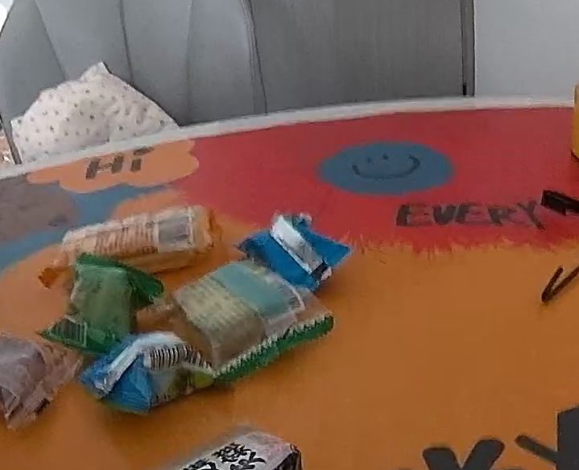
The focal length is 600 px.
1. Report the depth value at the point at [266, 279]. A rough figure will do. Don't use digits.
Twenty-eight centimetres.
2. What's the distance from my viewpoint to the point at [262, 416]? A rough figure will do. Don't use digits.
Twenty-four centimetres.
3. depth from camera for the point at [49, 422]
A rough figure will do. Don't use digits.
Twenty-four centimetres.
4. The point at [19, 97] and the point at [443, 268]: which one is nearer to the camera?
The point at [443, 268].
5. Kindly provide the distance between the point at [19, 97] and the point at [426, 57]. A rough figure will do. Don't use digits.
One hundred forty centimetres.
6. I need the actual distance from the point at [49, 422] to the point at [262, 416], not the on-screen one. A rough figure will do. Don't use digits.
Ten centimetres.
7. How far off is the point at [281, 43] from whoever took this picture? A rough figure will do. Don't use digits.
One hundred ninety-two centimetres.
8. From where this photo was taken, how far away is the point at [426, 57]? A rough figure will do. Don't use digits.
One hundred ninety-five centimetres.
